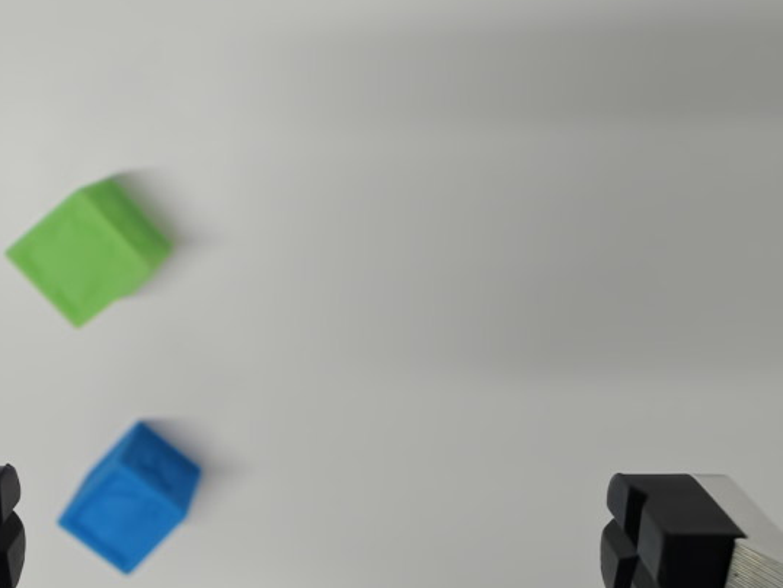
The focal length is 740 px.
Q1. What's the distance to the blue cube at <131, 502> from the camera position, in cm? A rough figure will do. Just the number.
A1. 42

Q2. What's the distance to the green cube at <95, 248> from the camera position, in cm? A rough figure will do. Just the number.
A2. 39

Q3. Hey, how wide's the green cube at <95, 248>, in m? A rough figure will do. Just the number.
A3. 0.07

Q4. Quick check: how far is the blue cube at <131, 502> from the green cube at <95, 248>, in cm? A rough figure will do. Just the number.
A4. 15

